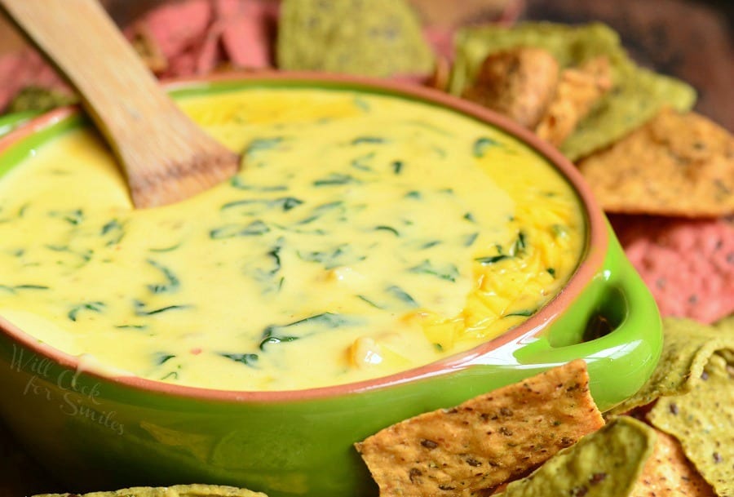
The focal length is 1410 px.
the chopped spinach at (301,328) real-world length: 1.9 centimeters
distance between the bowl handle at (610,347) and the tortilla chip at (484,437): 3.3 centimeters
